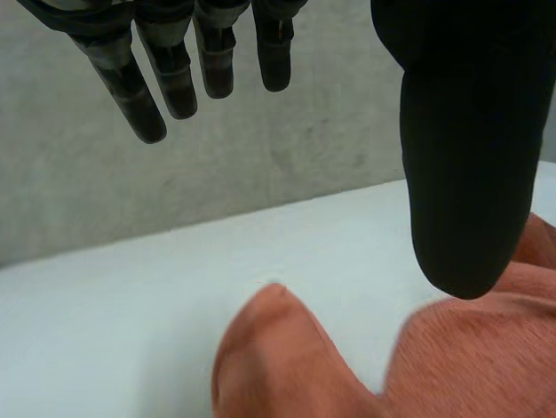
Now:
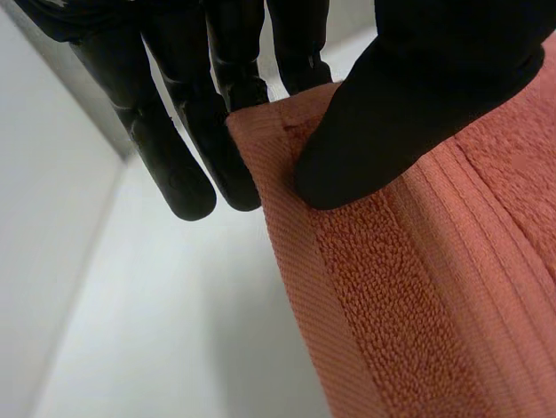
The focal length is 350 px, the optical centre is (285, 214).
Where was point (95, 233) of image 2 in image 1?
out of view
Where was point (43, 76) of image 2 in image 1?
out of view
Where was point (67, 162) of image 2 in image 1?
out of view
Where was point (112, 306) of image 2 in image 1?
out of view
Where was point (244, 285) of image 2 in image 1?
out of view
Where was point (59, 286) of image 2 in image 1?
out of view
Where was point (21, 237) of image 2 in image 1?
out of view
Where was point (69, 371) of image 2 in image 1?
out of view
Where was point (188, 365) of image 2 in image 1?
out of view
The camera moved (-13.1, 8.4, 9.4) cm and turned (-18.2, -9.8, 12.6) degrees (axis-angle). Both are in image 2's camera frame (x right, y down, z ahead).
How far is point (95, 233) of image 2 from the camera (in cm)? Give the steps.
In image 1: out of view, so can't triangulate
Estimated depth ≈ 45.0 cm
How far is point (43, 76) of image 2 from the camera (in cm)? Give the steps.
In image 1: out of view, so can't triangulate
Estimated depth ≈ 50.6 cm
